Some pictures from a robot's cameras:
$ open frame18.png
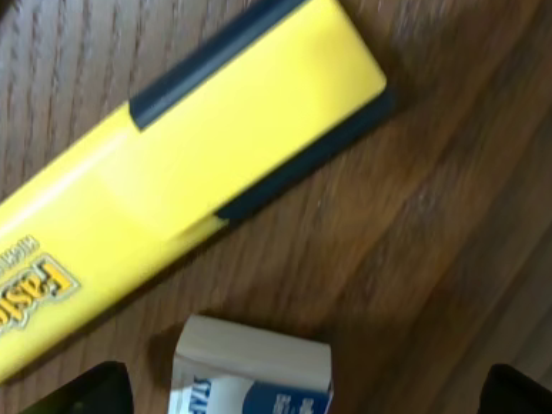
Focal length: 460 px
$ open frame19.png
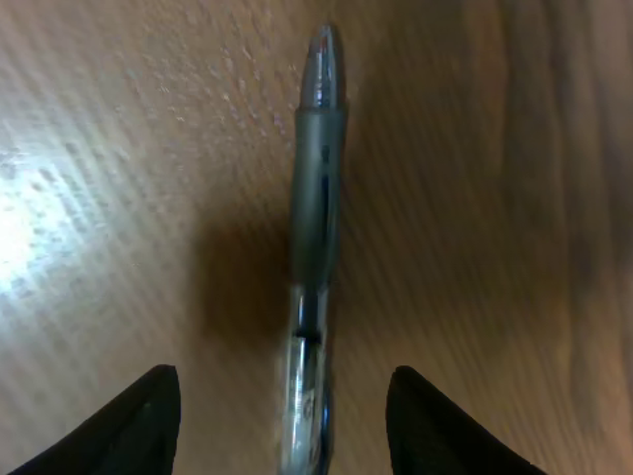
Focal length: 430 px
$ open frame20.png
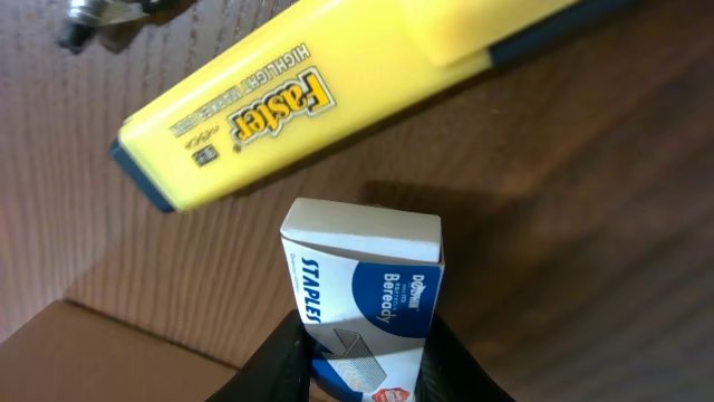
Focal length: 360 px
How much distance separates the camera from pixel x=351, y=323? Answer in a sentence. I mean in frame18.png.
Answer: The image puts pixel x=351, y=323 at a depth of 9.7 centimeters.
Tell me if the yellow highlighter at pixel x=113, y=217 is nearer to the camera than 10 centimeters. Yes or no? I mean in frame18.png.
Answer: yes
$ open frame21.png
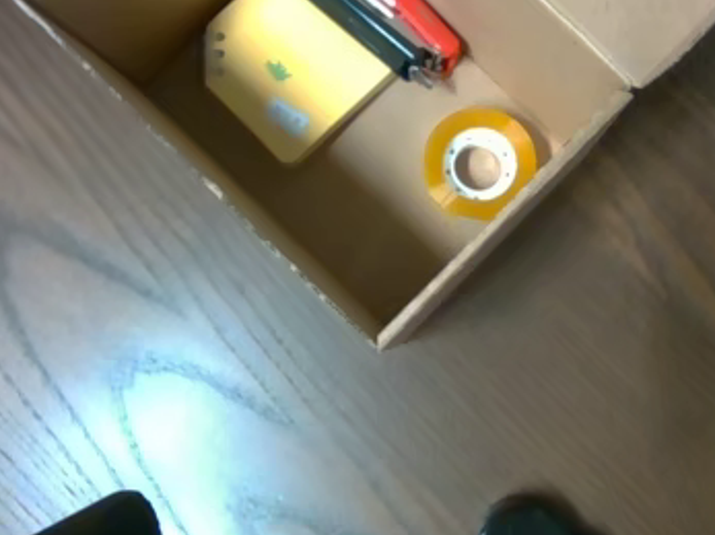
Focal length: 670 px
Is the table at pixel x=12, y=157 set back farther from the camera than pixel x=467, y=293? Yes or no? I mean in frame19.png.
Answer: no
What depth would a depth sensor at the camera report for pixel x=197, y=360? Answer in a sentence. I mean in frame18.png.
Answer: Judging by eye, pixel x=197, y=360 is 8.7 centimeters from the camera.
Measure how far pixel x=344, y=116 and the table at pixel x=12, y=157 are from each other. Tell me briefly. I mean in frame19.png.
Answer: Straight-line distance, pixel x=344, y=116 to the table at pixel x=12, y=157: 7.6 centimeters.
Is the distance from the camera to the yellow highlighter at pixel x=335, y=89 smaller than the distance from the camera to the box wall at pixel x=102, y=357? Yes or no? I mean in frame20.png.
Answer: yes
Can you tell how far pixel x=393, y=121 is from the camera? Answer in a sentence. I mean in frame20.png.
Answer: In camera coordinates, pixel x=393, y=121 has a depth of 7.9 centimeters.
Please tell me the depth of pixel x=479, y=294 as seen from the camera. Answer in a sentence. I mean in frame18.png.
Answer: Measured from the camera, pixel x=479, y=294 is 9.4 centimeters away.
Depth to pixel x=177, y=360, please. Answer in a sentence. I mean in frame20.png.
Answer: Pixel x=177, y=360 is at a depth of 14.1 centimeters.
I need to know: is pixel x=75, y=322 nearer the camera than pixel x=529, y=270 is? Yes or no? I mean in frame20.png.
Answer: no
